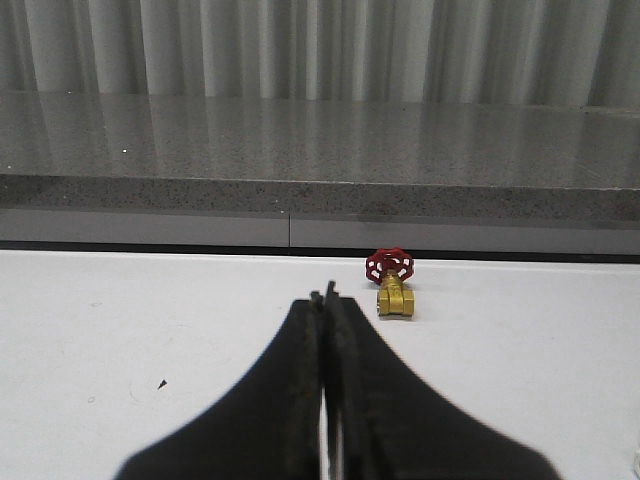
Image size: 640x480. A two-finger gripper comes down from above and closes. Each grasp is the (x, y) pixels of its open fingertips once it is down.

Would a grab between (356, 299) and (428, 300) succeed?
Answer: Yes

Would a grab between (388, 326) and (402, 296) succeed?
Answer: No

